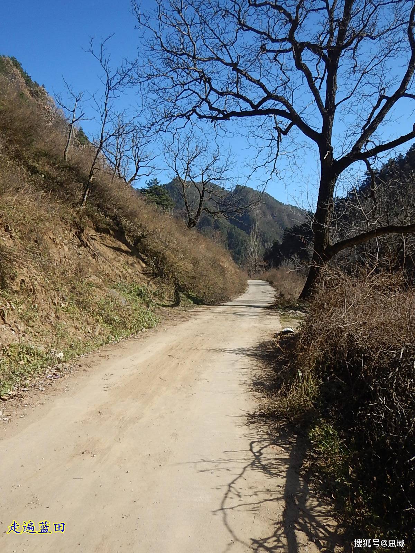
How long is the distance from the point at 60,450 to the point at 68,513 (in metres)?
0.97

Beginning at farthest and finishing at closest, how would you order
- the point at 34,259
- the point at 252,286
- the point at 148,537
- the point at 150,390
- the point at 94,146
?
the point at 252,286
the point at 94,146
the point at 34,259
the point at 150,390
the point at 148,537

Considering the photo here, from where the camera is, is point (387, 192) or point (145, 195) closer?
point (387, 192)

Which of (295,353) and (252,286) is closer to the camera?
(295,353)

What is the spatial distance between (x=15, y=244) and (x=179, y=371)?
17.2ft

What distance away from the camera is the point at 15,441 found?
364cm

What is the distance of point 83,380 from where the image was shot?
5449mm

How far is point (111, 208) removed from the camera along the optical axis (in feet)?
51.9

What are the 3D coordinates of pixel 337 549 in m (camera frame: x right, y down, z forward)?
(0.98, 2.06, 2.51)

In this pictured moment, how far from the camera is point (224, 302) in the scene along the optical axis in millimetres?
18859

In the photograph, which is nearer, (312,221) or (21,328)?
(21,328)

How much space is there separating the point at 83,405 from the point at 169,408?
3.86 feet

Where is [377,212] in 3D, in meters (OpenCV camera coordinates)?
(6.01, -2.26, 11.81)

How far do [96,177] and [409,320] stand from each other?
15448 mm

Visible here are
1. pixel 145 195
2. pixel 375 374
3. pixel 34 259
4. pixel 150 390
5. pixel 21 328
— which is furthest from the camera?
pixel 145 195

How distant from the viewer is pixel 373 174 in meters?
11.9

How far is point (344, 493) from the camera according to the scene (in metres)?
3.10

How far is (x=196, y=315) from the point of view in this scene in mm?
12719

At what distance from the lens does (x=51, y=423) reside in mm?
4035

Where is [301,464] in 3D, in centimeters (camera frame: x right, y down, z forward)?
(99, 199, 353)

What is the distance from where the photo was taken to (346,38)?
1252 cm

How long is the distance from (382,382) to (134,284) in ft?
32.9

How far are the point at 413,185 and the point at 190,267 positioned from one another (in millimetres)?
10854
